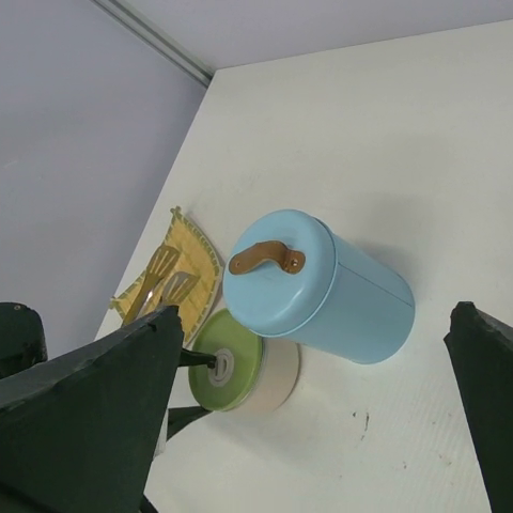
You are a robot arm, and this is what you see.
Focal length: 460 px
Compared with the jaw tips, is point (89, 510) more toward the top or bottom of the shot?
bottom
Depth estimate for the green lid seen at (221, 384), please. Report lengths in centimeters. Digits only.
49.6
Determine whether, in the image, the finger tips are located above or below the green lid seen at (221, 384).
above
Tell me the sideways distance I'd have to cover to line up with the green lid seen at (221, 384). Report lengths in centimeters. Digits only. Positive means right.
-10.3
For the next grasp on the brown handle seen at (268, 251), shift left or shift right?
left
